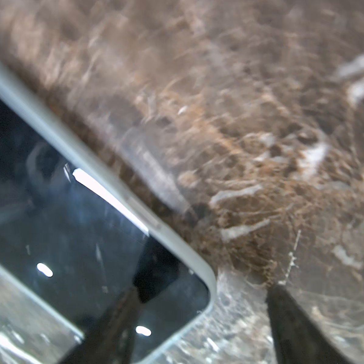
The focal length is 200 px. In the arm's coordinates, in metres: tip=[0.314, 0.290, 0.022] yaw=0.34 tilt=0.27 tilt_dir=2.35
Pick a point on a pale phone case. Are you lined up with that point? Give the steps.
Pale phone case: pixel (70, 148)
Where the gripper would land: (201, 297)
Gap right in the picture ≈ -0.053 m
Gap up in the picture ≈ 0.064 m
Picture right, in the arm's axes = (cos(yaw), sin(yaw)) = (cos(0.34), sin(0.34)) = (0.943, 0.333)
Picture up, in the arm's axes = (-sin(yaw), cos(yaw)) = (-0.333, 0.943)
Move = gap right * picture right + gap up * picture up = -0.053 * (0.943, 0.333) + 0.064 * (-0.333, 0.943) = (-0.071, 0.043) m
New position = tip + move = (0.314, 0.290) + (-0.071, 0.043) = (0.243, 0.333) m
Length of the move = sqrt((-0.071)^2 + 0.043^2) = 0.083 m
Lined up (within 0.02 m)? 0.083 >= 0.02, so no
